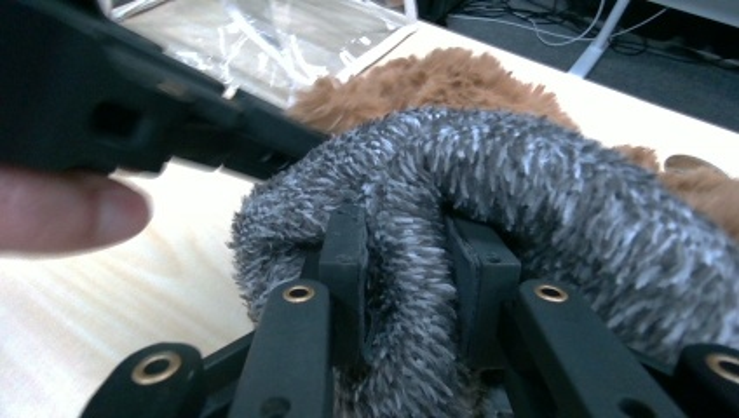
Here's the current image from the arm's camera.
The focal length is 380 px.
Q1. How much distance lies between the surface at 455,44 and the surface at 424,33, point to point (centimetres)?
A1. It comes to 3.6 cm.

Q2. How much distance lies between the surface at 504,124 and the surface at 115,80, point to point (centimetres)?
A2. It comes to 9.1 cm.

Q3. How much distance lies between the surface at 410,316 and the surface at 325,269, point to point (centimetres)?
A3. It comes to 2.1 cm.

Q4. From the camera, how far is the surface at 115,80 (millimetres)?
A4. Depth: 89 mm.

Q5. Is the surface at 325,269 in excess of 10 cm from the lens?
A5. no

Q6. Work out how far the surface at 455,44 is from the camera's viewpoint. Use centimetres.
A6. Maybe 39.2 cm.

